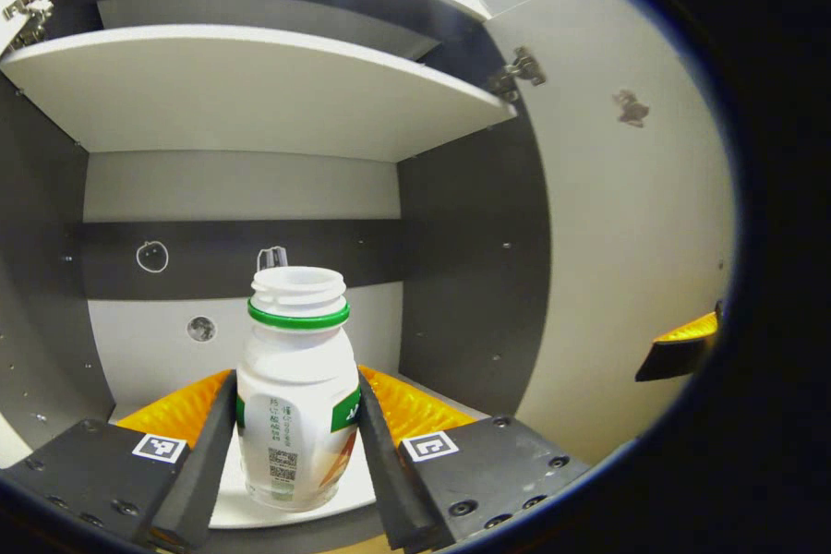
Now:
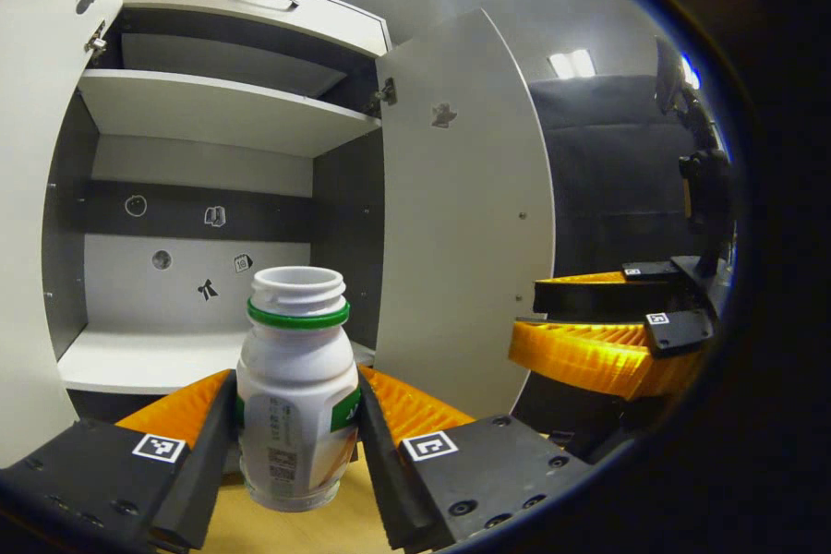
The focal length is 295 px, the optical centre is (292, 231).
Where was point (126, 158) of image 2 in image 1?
[130, 186]
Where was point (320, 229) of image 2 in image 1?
[421, 264]
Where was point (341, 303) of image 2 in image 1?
on the gripper
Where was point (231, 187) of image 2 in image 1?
[288, 216]
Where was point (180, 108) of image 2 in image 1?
[196, 96]
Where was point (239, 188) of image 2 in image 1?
[301, 217]
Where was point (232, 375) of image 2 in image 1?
on the gripper
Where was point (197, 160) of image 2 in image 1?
[235, 178]
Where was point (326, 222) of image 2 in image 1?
[431, 255]
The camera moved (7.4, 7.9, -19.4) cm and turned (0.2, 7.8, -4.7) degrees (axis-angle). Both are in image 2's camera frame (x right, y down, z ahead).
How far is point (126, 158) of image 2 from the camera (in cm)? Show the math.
Same point in image 1: (130, 186)
Lens distortion: too large to triangulate
Estimated depth ≈ 51.5 cm
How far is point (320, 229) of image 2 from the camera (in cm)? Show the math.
Same point in image 1: (421, 264)
Lens distortion: too large to triangulate
Estimated depth ≈ 64.2 cm
